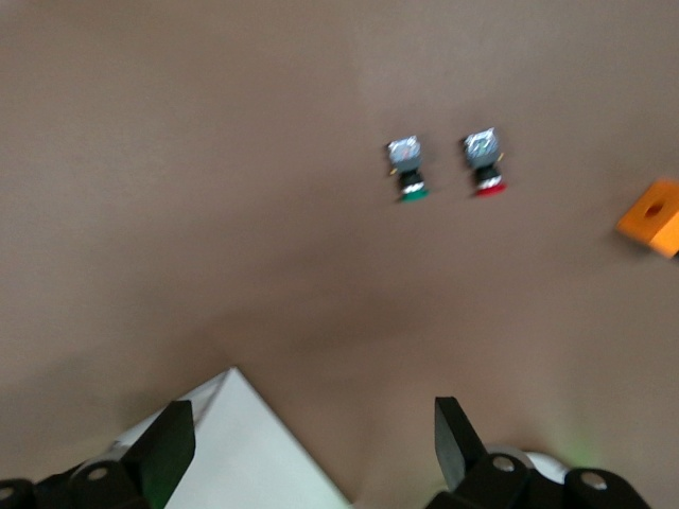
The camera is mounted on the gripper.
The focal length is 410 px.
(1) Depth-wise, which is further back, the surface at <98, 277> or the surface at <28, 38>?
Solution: The surface at <98, 277>
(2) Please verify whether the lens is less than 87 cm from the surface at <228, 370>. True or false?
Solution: True
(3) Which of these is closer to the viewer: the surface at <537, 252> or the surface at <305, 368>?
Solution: The surface at <537, 252>
